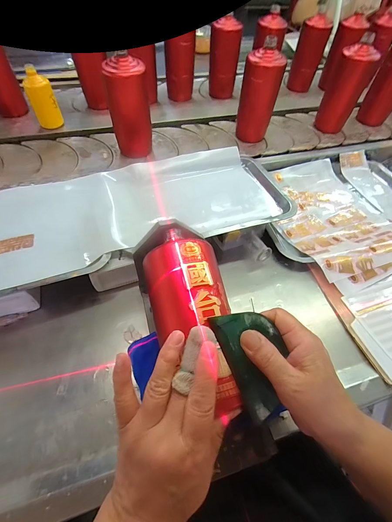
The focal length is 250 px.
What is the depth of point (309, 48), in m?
0.73
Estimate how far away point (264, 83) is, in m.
0.55
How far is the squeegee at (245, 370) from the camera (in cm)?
23.4
